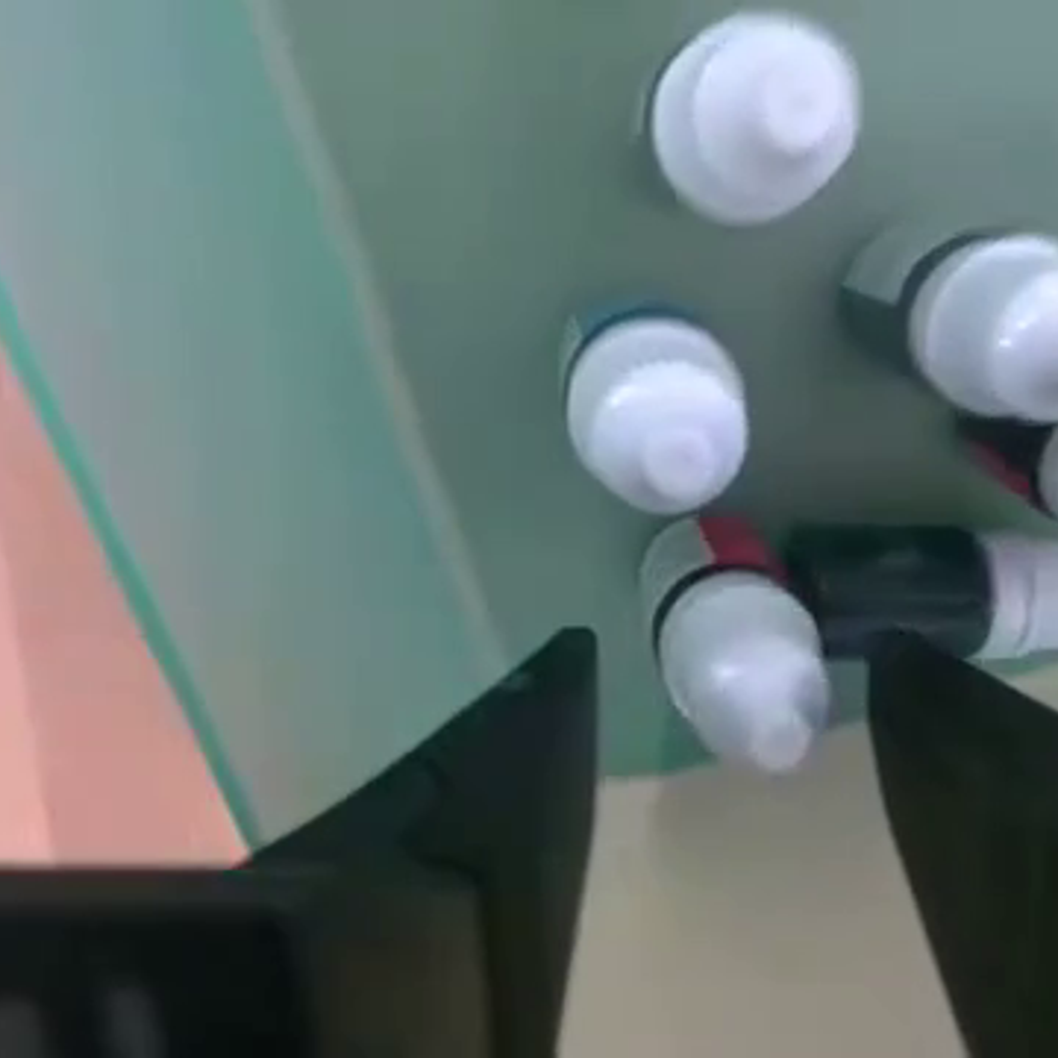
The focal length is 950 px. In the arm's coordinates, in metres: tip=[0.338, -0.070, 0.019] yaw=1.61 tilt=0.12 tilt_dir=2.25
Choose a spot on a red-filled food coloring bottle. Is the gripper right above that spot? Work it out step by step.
Red-filled food coloring bottle: at (736, 648)
Spot straight below the gripper: (716, 688)
Gap right in the image ≈ 0.000 m
Gap up in the image ≈ 0.009 m
Image right, in the arm's axes = (cos(yaw), sin(yaw)) = (cos(1.61), sin(1.61)) = (-0.039, 0.999)
Image up, in the arm's axes = (-sin(yaw), cos(yaw)) = (-0.999, -0.039)
Move = gap right × image right + gap up × image up = 0.000 × (-0.039, 0.999) + 0.009 × (-0.999, -0.039) = (-0.009, 0.000) m
Goal = tip + move = (0.338, -0.070) + (-0.009, 0.000) = (0.329, -0.070) m
Length of the move = √((-0.009)² + 0.000²) = 0.009 m
Lined up (within 0.02 m)? 0.009 < 0.02, so yes
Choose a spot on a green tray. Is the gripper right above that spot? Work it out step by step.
Green tray: at (365, 442)
Spot straight below the gripper: (716, 688)
Gap right in the image ≈ -0.043 m
Gap up in the image ≈ 0.024 m
Image right, in the arm's axes = (cos(yaw), sin(yaw)) = (cos(1.61), sin(1.61)) = (-0.039, 0.999)
Image up, in the arm's axes = (-sin(yaw), cos(yaw)) = (-0.999, -0.039)
Move = gap right × image right + gap up × image up = -0.043 × (-0.039, 0.999) + 0.024 × (-0.999, -0.039) = (-0.022, -0.044) m
Goal = tip + move = (0.338, -0.070) + (-0.022, -0.044) = (0.316, -0.114) m
Length of the move = √((-0.022)² + (-0.044)²) = 0.049 m
Lined up (within 0.02 m)? 0.049 ≥ 0.02, so no
